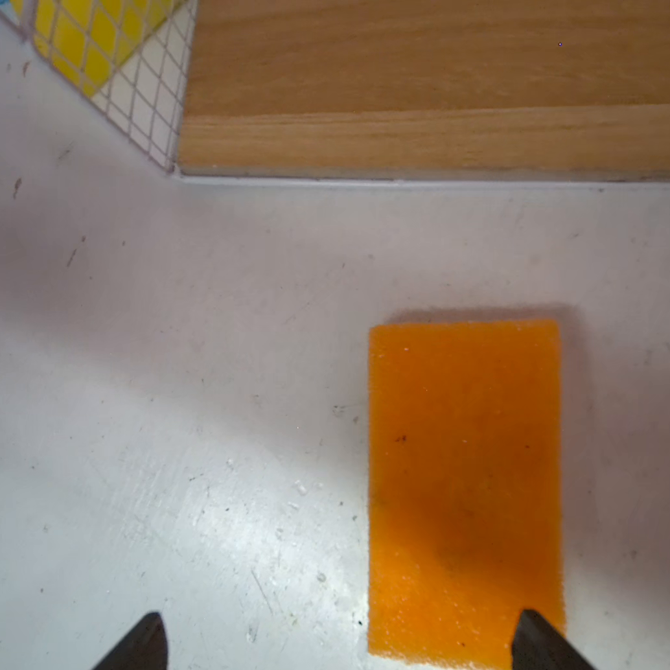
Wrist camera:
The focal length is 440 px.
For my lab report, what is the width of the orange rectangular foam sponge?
6.7 centimeters.
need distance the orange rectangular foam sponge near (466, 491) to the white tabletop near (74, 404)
19.6 centimeters.
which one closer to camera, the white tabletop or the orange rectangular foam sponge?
The orange rectangular foam sponge.
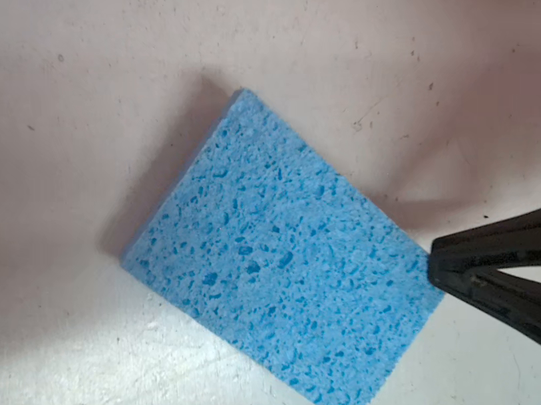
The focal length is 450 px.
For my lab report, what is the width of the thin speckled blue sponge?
7.5 centimeters.
